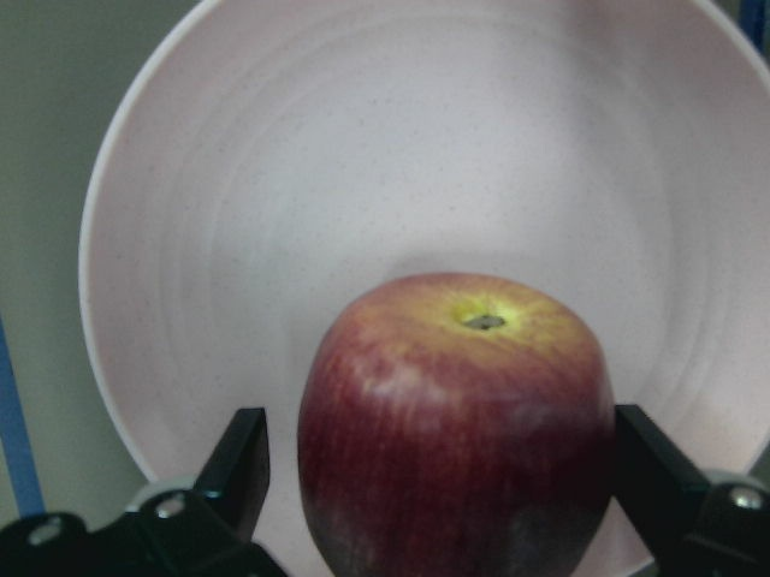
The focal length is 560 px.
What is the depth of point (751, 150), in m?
0.145
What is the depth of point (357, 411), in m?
0.111
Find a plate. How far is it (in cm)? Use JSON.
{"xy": [303, 153], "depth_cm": 16.1}
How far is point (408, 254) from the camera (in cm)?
17.0
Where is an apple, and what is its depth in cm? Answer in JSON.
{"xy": [455, 433], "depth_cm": 10.3}
